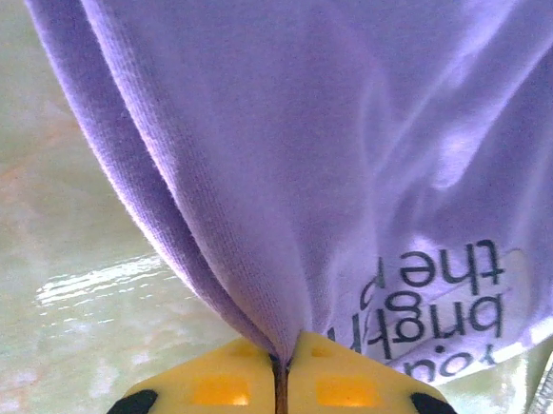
<question>Compare the lavender t-shirt located at <354, 128> with the surface at <223, 240>: which one is closer to the camera?
A) the surface at <223, 240>
B) the lavender t-shirt located at <354, 128></question>
<answer>A</answer>
<question>Estimate depth: the surface at <37, 321>.
A) 11 cm
B) 20 cm</question>
<answer>A</answer>
<question>Of the surface at <71, 254> and the surface at <423, 281>, which has the smaller depth?
A) the surface at <423, 281>
B) the surface at <71, 254></question>
<answer>B</answer>
<question>What's the camera depth reading for the surface at <64, 404>?
A) 27 cm
B) 13 cm</question>
<answer>B</answer>
<question>Camera-to-surface at <349, 300> range?
A) 7 cm
B) 3 cm
C) 24 cm
D) 12 cm</question>
<answer>D</answer>
<question>Distance of the surface at <454, 18> from camera < 5 cm?
A) No
B) Yes</question>
<answer>A</answer>
